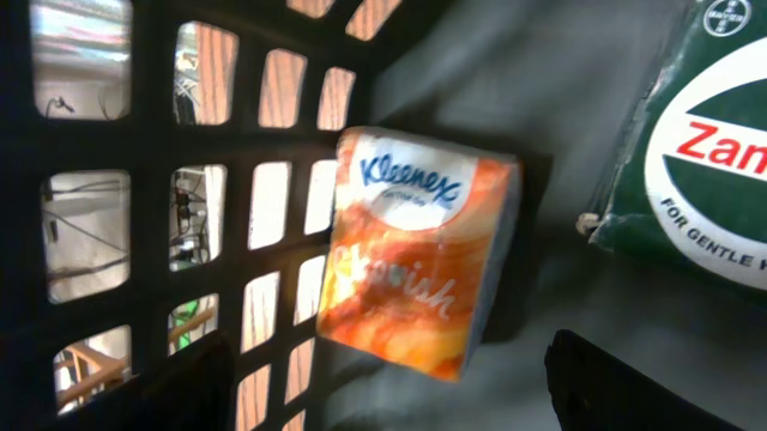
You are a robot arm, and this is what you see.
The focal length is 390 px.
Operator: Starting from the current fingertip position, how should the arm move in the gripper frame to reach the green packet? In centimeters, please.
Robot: Right 7.1cm / up 3.3cm / forward 1.0cm
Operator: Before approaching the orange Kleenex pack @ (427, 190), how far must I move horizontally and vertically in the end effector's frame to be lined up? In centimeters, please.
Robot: Right 1.2cm / up 3.0cm
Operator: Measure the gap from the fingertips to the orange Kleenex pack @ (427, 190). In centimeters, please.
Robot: About 4.6cm
